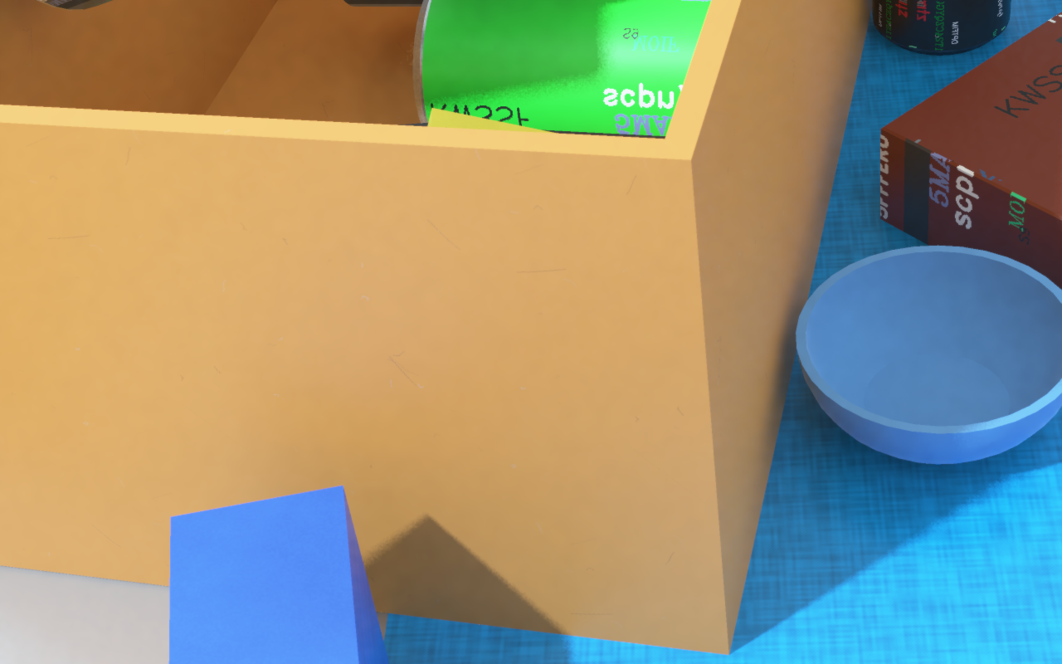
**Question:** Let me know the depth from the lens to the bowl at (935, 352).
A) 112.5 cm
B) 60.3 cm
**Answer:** B)

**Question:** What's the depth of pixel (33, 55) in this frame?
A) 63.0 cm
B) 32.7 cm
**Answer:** A)

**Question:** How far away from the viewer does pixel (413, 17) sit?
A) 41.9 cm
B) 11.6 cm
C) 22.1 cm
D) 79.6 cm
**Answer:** D)

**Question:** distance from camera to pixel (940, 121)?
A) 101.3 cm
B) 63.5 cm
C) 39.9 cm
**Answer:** B)

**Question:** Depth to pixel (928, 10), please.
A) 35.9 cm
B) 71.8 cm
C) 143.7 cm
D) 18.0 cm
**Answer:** B)

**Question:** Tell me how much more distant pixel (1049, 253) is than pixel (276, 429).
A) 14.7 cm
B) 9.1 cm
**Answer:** B)

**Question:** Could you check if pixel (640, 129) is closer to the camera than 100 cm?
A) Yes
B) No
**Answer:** A)

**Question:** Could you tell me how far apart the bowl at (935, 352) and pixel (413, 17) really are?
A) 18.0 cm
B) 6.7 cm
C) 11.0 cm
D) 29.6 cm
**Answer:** D)

